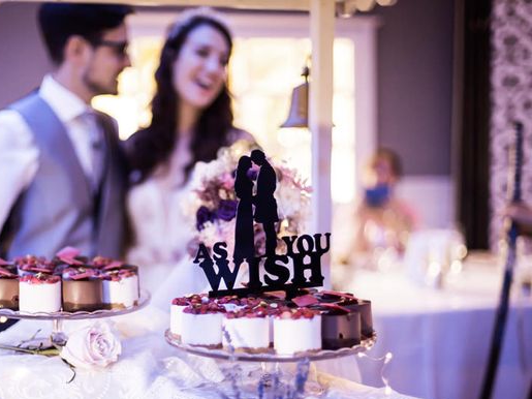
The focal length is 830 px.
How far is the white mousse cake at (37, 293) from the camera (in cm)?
252.1
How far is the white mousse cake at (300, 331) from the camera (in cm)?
214.3
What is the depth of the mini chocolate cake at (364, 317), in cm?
231.8
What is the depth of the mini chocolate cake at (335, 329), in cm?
220.3
